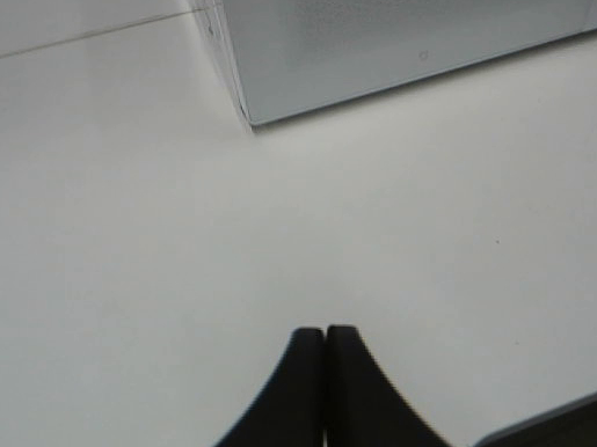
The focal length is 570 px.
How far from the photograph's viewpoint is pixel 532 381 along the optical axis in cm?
36.1

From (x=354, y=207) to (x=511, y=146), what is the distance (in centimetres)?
15.2

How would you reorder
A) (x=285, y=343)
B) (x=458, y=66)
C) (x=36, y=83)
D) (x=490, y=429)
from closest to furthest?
(x=490, y=429)
(x=285, y=343)
(x=458, y=66)
(x=36, y=83)

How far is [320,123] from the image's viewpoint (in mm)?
537

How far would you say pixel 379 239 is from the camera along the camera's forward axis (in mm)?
445

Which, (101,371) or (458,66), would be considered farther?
(458,66)

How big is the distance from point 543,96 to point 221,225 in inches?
12.55

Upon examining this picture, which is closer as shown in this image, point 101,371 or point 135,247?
point 101,371

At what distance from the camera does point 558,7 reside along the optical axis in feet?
1.721

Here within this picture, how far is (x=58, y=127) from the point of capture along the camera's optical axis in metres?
0.575

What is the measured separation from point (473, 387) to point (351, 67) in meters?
0.287

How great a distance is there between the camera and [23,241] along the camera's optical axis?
1.594ft

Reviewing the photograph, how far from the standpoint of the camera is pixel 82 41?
0.670m

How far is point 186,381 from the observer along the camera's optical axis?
1.276 feet

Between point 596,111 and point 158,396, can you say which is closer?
point 158,396

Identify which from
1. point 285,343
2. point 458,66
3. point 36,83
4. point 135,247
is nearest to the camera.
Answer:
point 285,343

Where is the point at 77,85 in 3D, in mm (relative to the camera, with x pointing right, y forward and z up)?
(-233, 617, 146)

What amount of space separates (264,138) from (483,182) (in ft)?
0.660

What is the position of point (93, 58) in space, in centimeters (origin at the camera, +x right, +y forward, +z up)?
(-22.6, 64.5, 18.2)

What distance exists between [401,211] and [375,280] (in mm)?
70

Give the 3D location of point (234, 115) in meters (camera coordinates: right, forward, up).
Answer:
(-0.062, 0.559, 0.105)

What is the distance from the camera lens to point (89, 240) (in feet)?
1.571

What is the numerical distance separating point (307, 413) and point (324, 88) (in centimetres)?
45.1
